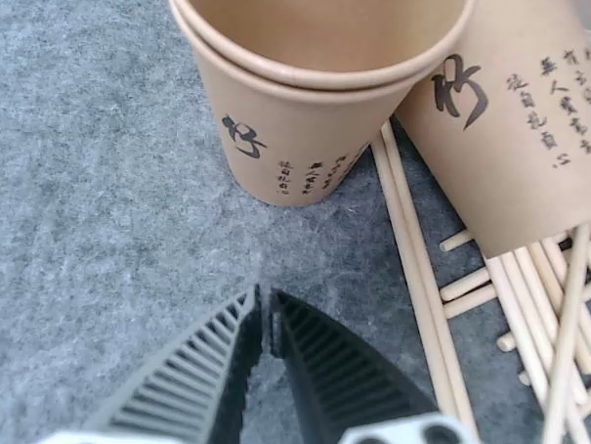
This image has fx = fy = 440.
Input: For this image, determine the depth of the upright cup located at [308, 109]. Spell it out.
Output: ten centimetres
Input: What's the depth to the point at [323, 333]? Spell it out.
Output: eleven centimetres
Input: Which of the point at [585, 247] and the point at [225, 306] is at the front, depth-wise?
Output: the point at [225, 306]
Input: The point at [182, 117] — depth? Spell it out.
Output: eighteen centimetres
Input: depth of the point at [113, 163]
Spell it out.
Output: seventeen centimetres
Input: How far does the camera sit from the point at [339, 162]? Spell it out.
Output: fourteen centimetres
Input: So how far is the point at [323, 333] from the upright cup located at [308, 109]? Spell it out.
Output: five centimetres
